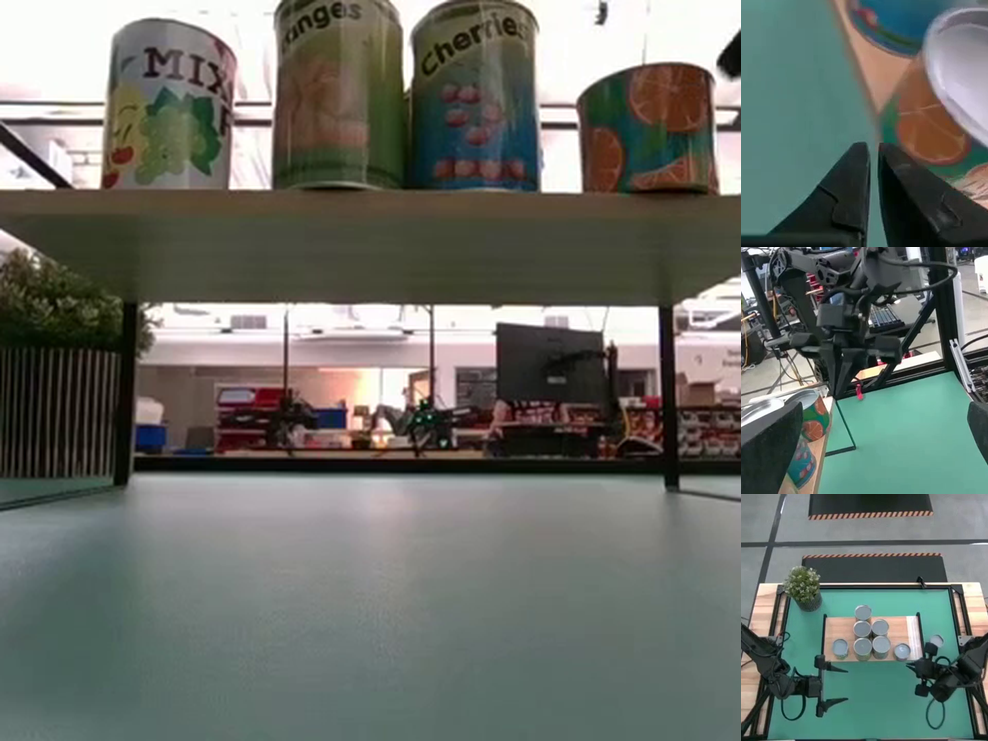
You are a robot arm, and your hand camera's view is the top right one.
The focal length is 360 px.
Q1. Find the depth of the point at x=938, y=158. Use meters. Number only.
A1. 0.140

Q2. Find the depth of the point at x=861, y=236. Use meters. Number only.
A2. 0.062

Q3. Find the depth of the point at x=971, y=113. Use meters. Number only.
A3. 0.123

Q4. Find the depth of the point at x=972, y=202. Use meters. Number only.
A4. 0.072

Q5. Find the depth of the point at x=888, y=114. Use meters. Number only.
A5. 0.162

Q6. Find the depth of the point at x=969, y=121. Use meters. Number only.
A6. 0.123

